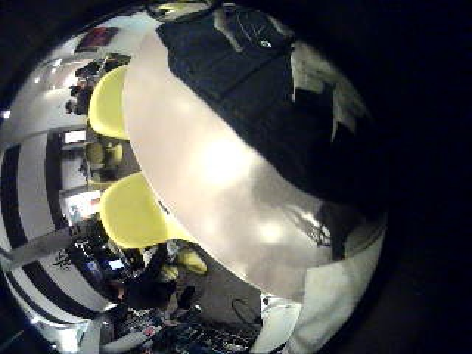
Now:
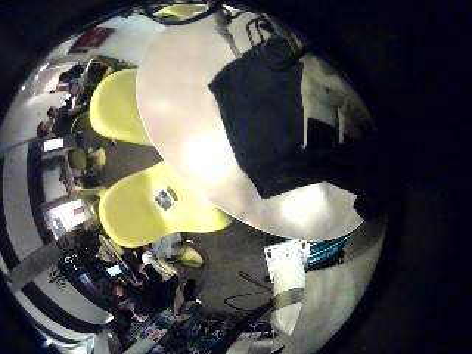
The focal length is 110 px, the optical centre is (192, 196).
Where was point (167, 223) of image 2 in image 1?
[168, 228]
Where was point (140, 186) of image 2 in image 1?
[142, 188]
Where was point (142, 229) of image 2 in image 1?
[140, 231]
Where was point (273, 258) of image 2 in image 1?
[268, 305]
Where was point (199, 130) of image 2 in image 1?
[169, 120]
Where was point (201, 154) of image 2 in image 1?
[170, 155]
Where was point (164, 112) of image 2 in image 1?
[139, 104]
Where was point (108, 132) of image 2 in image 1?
[102, 130]
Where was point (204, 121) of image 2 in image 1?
[174, 105]
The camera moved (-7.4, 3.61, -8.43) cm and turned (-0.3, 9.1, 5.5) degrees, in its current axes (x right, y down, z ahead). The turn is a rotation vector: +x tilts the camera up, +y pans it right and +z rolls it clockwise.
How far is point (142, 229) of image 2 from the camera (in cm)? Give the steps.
In image 1: (140, 231)
Lens distortion: small
Corrected for the turn = (140, 231) rotated by (0.3, -9.1, -5.5) degrees = (121, 240)
Disparity in x = 121 − 142 = -21 px
Pixels from centre = 121 − 192 = -71 px
Depth = (focal length × move right − pixels from centre × move ahead) / disparity = (110 × (-7.4) − (-71) × (-8.43)) / (-21) = (-814 − 598.53) / (-21) = -1412.53 / (-21) = 67.3 cm
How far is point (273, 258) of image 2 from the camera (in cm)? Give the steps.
In image 1: (268, 305)
Lens distortion: too large to triangulate
Depth by eye ≈ 24.6 cm
